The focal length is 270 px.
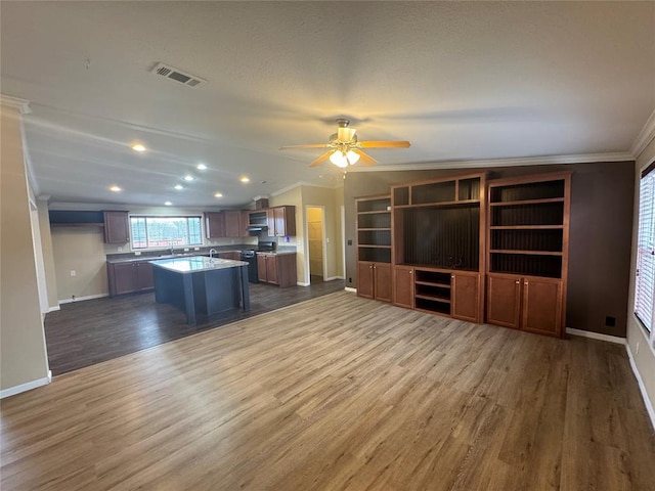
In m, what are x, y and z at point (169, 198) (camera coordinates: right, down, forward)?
(-4.12, -1.21, 7.16)

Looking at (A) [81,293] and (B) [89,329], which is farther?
(A) [81,293]

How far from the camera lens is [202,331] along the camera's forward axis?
4.18m

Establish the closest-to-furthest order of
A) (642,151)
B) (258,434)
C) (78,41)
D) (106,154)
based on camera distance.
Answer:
1. (78,41)
2. (258,434)
3. (642,151)
4. (106,154)

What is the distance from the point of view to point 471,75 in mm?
1815

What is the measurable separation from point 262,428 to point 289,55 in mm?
2677

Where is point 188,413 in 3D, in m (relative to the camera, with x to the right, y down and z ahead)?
(-1.18, 1.44, 2.34)

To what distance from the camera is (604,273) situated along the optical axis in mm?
3576

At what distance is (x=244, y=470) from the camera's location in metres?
1.79

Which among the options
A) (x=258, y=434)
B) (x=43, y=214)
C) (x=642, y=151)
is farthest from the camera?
(x=43, y=214)

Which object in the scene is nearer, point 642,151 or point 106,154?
point 642,151

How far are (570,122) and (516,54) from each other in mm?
1494

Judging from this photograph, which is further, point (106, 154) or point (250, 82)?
point (106, 154)

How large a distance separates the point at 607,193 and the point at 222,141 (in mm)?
5147

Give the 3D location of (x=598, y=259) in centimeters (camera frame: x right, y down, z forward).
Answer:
(356, 18, 361)

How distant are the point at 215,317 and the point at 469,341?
13.2ft

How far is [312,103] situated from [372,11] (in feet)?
3.82

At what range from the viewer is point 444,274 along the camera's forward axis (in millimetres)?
4887

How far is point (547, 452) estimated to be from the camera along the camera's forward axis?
1.87 m

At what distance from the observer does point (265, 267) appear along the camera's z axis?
301 inches

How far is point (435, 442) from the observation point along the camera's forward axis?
1986mm

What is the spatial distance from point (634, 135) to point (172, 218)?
30.4ft

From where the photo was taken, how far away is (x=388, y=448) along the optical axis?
1.94 metres
